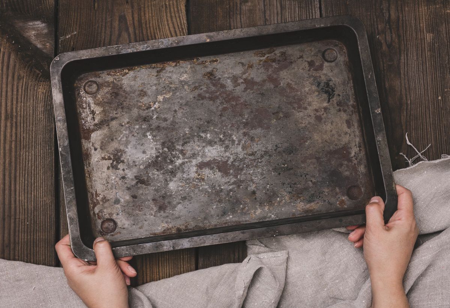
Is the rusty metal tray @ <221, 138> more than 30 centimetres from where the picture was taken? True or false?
True
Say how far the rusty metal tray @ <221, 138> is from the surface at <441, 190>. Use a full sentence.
The surface at <441, 190> lies at a distance from the rusty metal tray @ <221, 138> of about 31.3 centimetres.
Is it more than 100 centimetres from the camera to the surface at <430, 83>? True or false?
False
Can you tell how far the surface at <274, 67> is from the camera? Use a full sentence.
The distance between the lens and the surface at <274, 67> is 60.3 centimetres.
